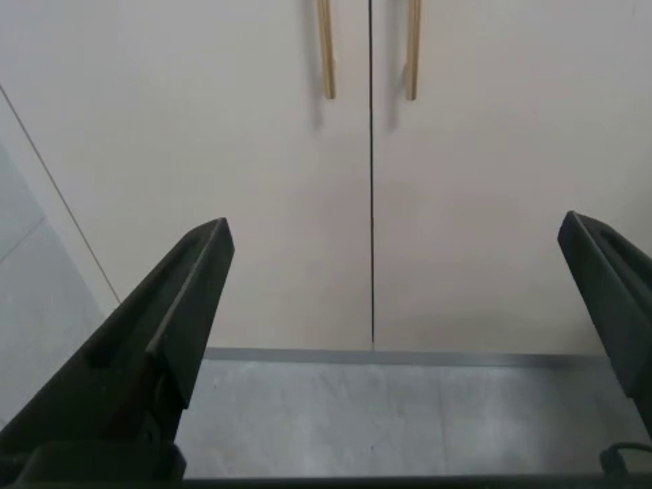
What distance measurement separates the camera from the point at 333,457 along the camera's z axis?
0.69 meters

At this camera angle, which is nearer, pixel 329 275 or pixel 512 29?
pixel 512 29

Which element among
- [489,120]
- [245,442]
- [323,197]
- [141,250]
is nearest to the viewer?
[489,120]

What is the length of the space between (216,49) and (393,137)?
0.650 ft

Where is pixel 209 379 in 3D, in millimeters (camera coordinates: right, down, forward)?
(-213, 250, 821)

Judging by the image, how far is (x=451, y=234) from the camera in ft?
1.81

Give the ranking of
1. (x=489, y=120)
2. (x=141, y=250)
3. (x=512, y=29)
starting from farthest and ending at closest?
(x=141, y=250) → (x=489, y=120) → (x=512, y=29)

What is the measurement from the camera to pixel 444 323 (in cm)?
66.1

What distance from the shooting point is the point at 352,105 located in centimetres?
45.8

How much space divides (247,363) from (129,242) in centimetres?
34.6

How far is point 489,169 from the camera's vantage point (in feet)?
1.60

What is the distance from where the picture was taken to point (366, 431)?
71.9 centimetres

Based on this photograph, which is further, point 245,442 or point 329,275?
point 245,442

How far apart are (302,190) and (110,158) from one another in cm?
22.3

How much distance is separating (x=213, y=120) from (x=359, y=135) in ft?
0.52

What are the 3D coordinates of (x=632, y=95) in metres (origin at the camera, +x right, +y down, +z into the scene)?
(0.311, -0.152, 0.416)

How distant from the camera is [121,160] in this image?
52.8 cm

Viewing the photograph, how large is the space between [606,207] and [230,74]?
455mm

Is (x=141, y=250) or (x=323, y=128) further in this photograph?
(x=141, y=250)

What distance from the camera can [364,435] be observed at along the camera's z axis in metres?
0.71

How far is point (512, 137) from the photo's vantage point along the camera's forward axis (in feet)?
1.51

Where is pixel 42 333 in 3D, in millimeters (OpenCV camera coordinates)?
(-367, 116, 594)

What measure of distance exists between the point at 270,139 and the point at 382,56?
14.9 cm
